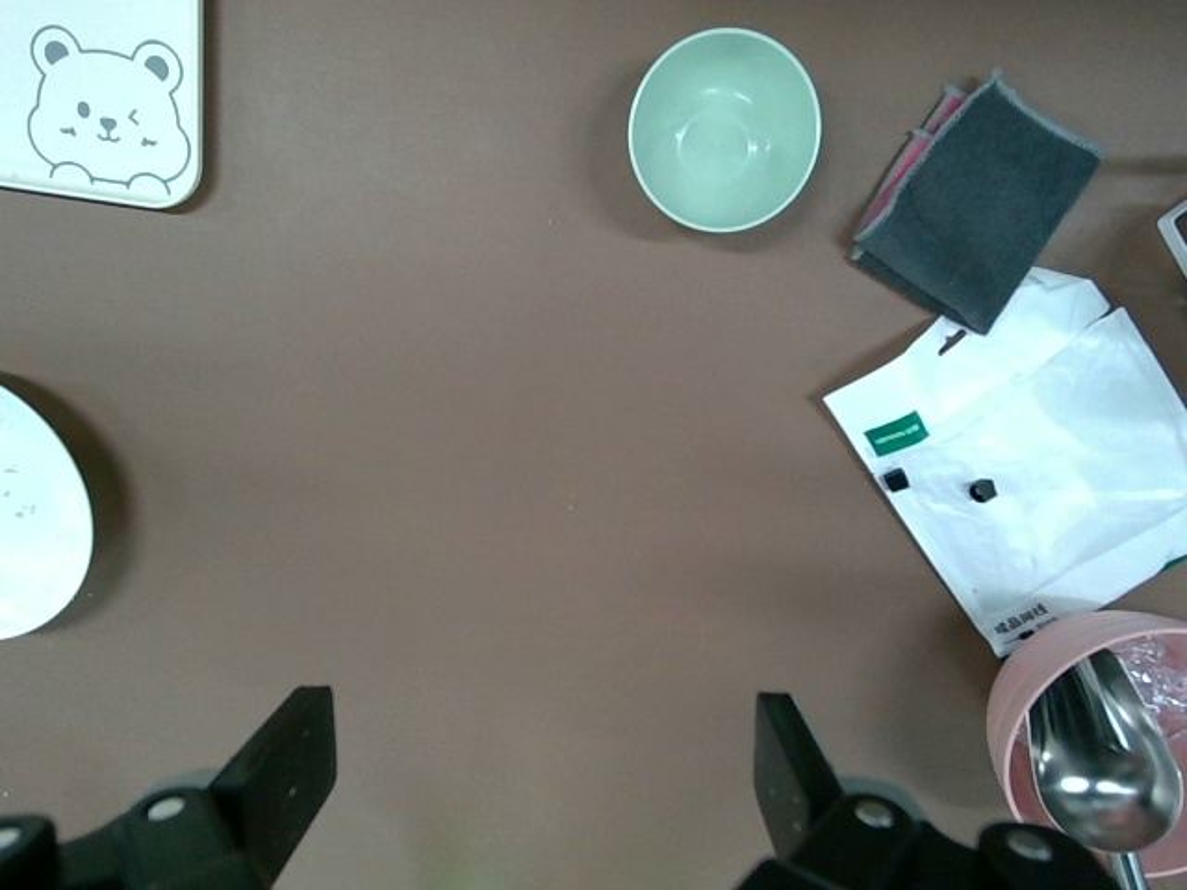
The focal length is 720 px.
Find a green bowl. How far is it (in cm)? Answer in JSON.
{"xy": [724, 134], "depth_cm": 48.6}
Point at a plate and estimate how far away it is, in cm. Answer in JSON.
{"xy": [47, 527], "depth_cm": 57.0}
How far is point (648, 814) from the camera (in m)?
0.628
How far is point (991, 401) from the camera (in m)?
0.528
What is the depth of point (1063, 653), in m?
0.498
